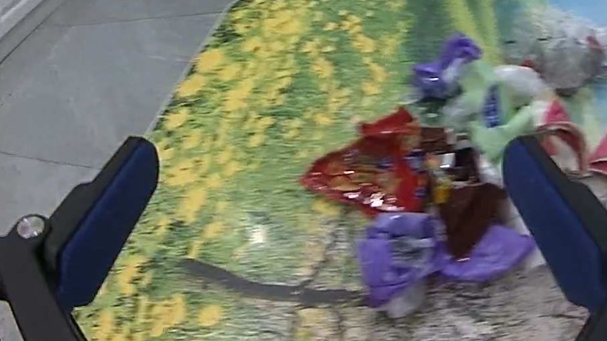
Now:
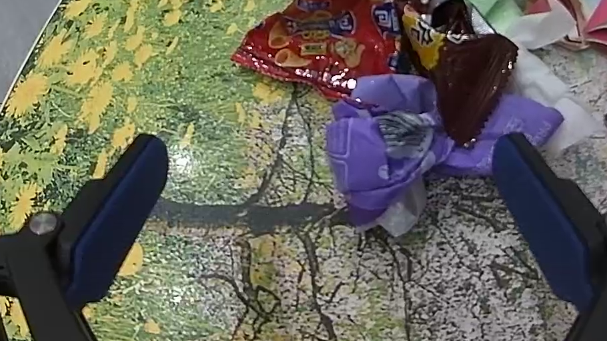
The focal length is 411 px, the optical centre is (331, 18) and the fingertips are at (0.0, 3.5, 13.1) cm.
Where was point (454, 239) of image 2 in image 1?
[443, 324]
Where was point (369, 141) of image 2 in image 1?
[382, 255]
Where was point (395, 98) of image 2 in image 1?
[404, 228]
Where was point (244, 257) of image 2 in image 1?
[293, 321]
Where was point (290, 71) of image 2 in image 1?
[341, 194]
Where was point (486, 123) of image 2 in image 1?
[474, 246]
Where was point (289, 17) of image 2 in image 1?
[344, 155]
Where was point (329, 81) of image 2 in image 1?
[369, 203]
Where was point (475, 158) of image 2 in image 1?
[464, 269]
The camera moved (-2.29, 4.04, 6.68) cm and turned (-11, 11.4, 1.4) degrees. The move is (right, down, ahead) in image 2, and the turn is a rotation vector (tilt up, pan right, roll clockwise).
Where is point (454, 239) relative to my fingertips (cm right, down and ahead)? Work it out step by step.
In image 1: (443, 324)
Lens distortion: too large to triangulate
Depth by eye ≈ 14.3 cm
Right of the camera ≈ 5.0 cm
Down from the camera ≈ 8.9 cm
Offset = (right, down, depth) - fingertips = (5.0, 8.9, 14.3) - (0.0, 3.5, 13.1) = (5.0, 5.4, 1.2) cm
Between the fingers? no
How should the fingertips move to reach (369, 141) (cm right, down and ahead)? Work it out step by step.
In image 1: (382, 255)
Lens distortion: too large to triangulate
Depth by eye ≈ 13.3 cm
Right of the camera = (x - centre x) * depth / focal length = (369 - 331) * 13.3 / 411 = 1.2 cm
Down from the camera = (y - centre y) * depth / focal length = (141 - 18) * 13.3 / 411 = 4.0 cm
Offset = (right, down, depth) - fingertips = (1.2, 4.0, 13.3) - (0.0, 3.5, 13.1) = (1.2, 0.5, 0.2) cm
Between the fingers? yes
